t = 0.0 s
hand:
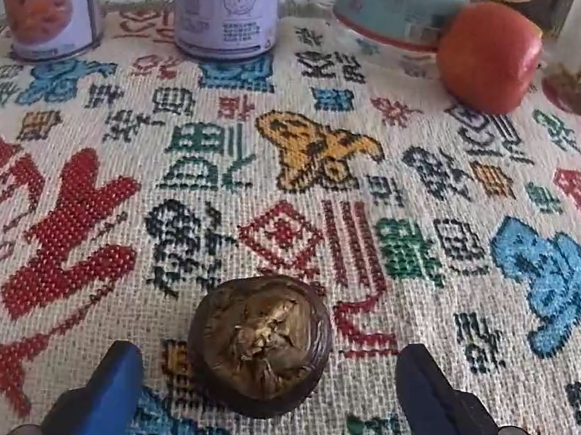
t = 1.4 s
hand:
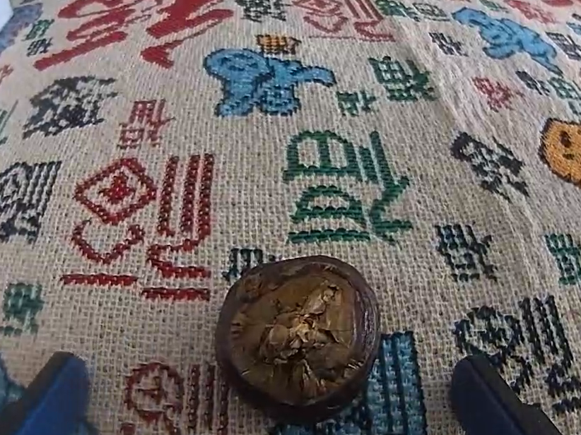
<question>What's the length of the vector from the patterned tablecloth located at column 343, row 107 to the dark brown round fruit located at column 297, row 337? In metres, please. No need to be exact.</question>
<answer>Roughly 0.12 m.</answer>
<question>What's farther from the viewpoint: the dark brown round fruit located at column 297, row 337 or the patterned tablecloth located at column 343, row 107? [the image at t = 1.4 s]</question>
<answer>The patterned tablecloth.</answer>
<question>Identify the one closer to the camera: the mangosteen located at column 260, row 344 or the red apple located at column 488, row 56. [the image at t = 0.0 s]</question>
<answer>The mangosteen.</answer>
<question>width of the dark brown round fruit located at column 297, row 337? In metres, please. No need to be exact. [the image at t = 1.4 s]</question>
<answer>Roughly 0.04 m.</answer>
